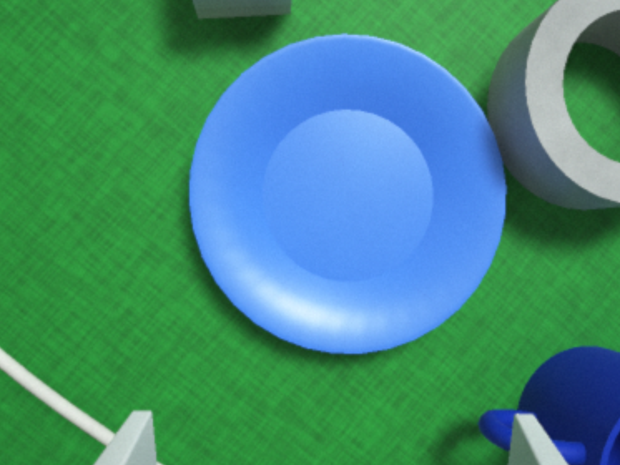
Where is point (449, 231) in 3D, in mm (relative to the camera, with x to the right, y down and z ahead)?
(74, 0, 303)

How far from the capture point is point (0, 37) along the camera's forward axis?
29.9 centimetres

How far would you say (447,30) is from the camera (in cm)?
31.5

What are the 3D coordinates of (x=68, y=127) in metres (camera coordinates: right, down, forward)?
(-0.121, -0.053, 0.300)

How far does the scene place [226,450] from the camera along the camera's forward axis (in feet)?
0.993

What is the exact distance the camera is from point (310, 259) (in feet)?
0.995

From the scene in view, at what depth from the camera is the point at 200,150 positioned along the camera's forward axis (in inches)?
11.32

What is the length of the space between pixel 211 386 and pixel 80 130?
14.6cm

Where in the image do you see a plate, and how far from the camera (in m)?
(348, 193), 0.305 m

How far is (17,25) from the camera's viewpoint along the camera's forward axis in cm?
29.9

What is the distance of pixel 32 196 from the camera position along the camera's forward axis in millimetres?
298

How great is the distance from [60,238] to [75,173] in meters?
0.033

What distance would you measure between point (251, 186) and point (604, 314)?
0.208 m

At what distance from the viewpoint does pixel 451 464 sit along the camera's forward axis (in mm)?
311
